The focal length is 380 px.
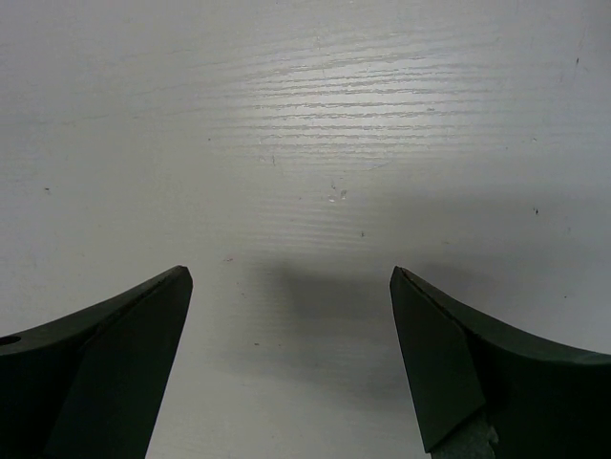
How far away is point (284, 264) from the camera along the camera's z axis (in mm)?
207

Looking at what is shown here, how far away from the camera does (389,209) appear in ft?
0.617

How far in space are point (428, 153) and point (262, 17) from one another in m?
0.106

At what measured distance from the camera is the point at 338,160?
7.45 inches

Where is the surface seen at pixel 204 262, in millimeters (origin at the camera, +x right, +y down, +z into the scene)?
(-59, 16, 218)

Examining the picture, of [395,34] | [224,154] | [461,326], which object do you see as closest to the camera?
[461,326]

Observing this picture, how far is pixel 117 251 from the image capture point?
23.1cm

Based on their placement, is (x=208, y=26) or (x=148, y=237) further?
(x=148, y=237)

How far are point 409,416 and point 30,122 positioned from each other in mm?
285

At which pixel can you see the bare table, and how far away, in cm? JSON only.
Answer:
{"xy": [315, 124], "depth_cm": 18.9}

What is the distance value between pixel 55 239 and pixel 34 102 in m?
0.085

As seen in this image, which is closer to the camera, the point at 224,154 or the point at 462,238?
the point at 462,238

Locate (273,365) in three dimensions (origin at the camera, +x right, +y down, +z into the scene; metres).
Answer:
(-0.019, 0.077, 0.221)

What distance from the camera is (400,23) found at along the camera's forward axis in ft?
0.561

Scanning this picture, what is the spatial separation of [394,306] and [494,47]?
123 mm

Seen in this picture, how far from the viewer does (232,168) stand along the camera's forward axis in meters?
0.203

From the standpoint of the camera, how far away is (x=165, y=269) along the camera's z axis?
22.5 cm

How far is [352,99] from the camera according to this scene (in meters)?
0.182
